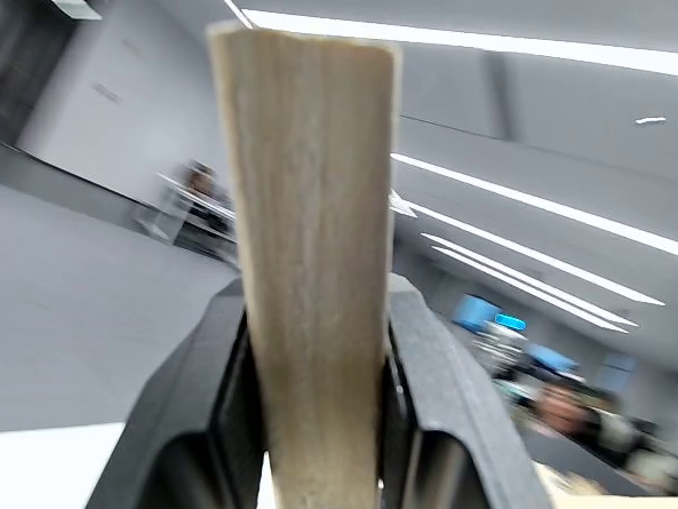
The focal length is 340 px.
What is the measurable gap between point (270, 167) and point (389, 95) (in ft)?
0.075

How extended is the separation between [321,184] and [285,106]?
0.045 feet

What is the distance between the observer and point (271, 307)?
60 millimetres

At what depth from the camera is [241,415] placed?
6.0cm

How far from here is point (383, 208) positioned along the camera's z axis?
60 mm

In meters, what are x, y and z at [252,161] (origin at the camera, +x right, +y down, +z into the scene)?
(-0.014, -0.015, 0.058)

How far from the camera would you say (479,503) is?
49 mm

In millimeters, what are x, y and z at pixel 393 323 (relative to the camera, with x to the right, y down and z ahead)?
(10, 13, 66)

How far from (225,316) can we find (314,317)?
0.74 inches

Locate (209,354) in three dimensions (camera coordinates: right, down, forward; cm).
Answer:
(-2.2, 1.7, 6.0)

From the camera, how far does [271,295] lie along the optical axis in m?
0.060

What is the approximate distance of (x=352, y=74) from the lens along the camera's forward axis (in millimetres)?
57

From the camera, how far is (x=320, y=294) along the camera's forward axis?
60 millimetres

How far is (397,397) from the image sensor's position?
57 mm

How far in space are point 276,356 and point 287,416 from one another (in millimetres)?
13

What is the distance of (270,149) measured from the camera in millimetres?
58

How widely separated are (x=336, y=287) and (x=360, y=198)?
0.016 metres

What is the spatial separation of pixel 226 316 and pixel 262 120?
0.119ft
